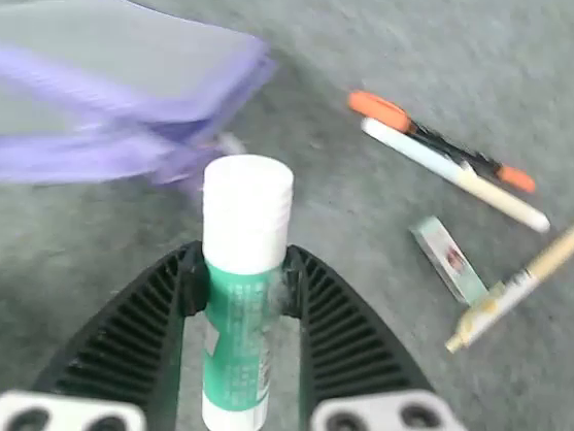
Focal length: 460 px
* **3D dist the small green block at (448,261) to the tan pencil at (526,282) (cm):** 5.9
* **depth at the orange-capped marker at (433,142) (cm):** 31.7
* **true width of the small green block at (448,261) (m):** 0.020
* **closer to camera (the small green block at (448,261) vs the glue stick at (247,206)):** glue stick
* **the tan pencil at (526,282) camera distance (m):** 0.314
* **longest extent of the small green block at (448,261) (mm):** 60
